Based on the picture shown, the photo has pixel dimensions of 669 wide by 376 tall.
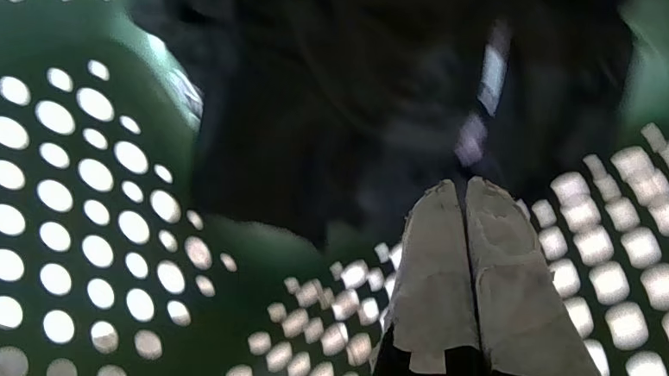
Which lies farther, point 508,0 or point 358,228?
point 358,228

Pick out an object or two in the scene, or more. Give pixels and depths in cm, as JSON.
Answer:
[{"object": "black clothes", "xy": [396, 64], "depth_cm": 29.3}, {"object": "basket", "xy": [34, 211], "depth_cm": 31.1}]

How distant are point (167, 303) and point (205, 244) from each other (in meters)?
0.051

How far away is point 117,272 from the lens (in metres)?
0.334

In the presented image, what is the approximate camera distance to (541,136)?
11.67 inches

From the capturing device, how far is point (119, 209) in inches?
13.77

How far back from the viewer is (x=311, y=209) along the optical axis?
353 millimetres

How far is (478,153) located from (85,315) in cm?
22.6

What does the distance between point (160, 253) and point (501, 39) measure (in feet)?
0.775

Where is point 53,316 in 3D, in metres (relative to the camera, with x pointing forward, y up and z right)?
(0.296, -0.065, -0.139)

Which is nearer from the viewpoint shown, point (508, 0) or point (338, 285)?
point (508, 0)

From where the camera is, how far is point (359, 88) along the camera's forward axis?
30.2 cm

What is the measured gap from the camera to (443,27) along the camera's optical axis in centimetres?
28.0

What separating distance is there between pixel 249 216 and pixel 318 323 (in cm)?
8.5

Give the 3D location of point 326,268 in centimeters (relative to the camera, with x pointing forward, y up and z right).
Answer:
(37.4, -5.4, -0.5)

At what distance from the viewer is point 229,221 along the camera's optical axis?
390 millimetres

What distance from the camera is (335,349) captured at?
29.9 centimetres
